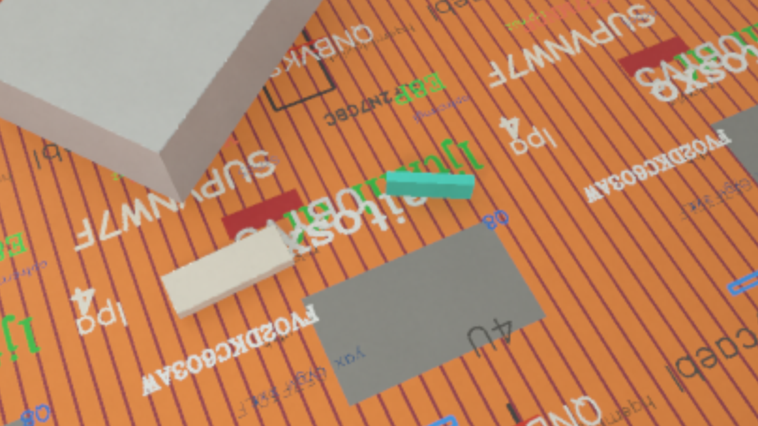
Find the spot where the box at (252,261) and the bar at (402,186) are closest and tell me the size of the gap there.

8.9 centimeters

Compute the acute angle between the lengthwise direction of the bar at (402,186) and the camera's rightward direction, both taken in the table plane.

2 deg

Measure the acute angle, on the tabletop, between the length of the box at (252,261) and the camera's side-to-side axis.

29 deg

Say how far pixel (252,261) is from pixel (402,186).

12.8 centimeters

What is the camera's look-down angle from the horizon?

63 deg

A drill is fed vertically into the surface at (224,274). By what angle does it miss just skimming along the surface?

90 deg

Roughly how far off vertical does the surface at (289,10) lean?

0 deg

